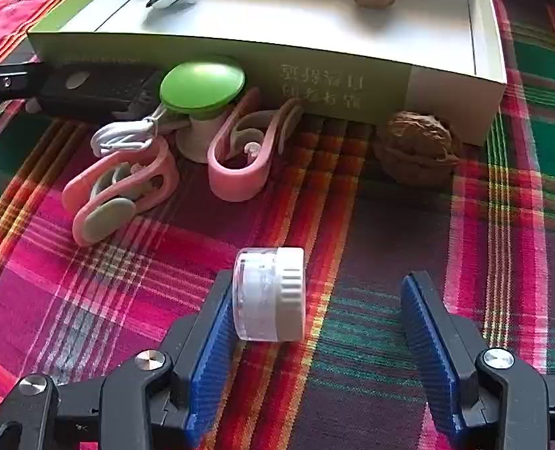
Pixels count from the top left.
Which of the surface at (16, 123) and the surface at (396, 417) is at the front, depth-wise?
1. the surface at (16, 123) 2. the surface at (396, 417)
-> 2. the surface at (396, 417)
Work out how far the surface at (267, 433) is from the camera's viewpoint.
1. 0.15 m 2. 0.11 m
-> 2. 0.11 m
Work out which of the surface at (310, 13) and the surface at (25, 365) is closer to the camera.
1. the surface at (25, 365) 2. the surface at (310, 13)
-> 1. the surface at (25, 365)
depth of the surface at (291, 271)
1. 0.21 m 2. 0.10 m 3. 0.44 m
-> 2. 0.10 m
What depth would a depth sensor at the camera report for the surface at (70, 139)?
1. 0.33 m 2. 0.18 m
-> 2. 0.18 m
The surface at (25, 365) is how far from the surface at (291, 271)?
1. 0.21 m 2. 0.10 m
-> 2. 0.10 m
